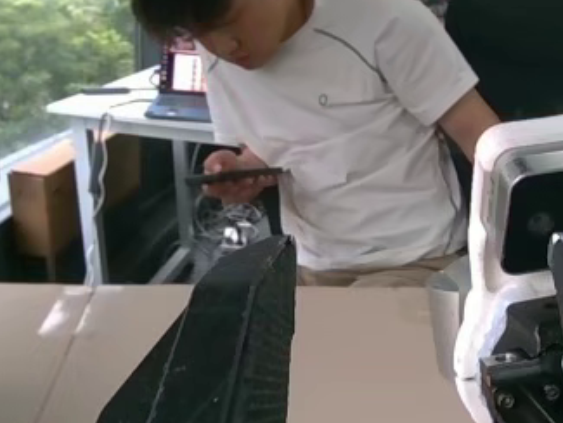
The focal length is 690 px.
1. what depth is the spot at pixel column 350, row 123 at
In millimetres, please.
1099 mm.
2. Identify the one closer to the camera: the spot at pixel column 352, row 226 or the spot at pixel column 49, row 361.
The spot at pixel column 49, row 361.
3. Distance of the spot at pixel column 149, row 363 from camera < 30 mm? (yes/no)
No.
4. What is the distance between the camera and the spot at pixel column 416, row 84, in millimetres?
1060 mm.
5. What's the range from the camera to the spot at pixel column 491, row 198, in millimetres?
203 mm.
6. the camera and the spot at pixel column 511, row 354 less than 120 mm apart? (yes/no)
No.
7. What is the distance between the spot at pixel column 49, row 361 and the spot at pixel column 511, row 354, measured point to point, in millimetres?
491 mm.
